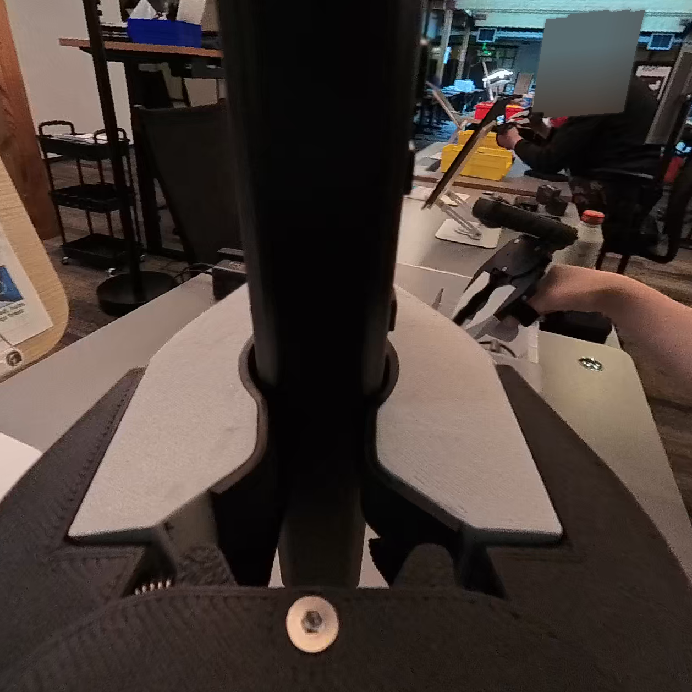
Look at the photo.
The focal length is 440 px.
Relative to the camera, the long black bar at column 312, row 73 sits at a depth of 0.046 meters.
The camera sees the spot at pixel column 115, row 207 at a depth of 2.185 meters.
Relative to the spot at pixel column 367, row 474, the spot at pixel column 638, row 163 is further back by 1.766 meters.
